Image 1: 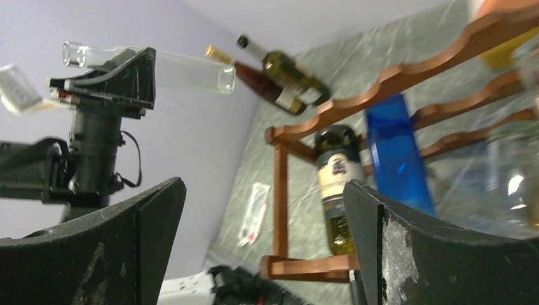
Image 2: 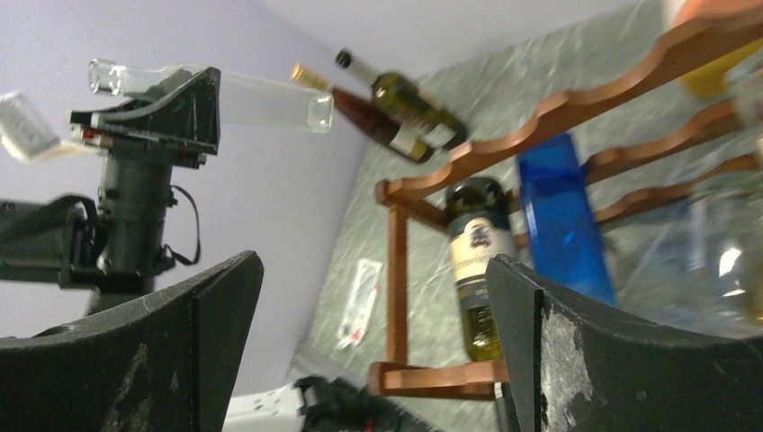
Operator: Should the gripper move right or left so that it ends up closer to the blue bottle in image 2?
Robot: right
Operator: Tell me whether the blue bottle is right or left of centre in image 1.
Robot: right
